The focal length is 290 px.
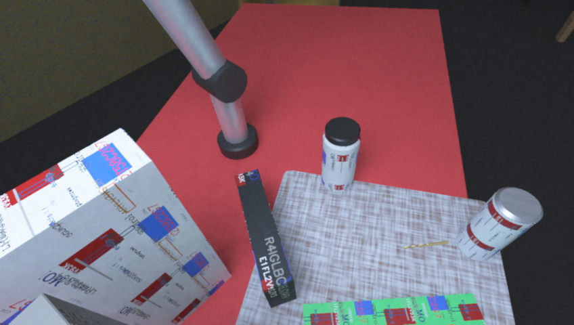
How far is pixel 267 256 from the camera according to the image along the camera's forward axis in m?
0.380

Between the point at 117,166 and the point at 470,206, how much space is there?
0.541 metres

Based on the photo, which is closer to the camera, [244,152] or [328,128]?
[328,128]

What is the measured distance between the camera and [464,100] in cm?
178.8

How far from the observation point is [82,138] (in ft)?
5.969

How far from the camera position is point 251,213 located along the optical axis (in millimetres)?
422

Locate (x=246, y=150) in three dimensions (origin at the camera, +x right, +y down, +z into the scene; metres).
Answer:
(-0.084, -0.025, 0.595)

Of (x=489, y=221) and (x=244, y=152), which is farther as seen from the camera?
(x=244, y=152)

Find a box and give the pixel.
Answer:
[265,240]

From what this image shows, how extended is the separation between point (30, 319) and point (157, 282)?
0.167 m

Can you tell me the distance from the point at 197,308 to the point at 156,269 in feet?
0.525

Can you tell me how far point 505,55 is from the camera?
205.4cm

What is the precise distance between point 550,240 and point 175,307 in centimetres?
151.5

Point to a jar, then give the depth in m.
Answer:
(340,153), 0.451 m

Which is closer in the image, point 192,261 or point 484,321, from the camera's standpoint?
point 192,261

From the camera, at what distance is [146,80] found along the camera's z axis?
2.180 metres

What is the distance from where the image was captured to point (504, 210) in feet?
1.161

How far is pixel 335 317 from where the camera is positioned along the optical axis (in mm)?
398

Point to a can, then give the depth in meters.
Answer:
[499, 223], 0.366 meters

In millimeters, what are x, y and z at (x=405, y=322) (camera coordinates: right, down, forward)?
(161, 217, 388)
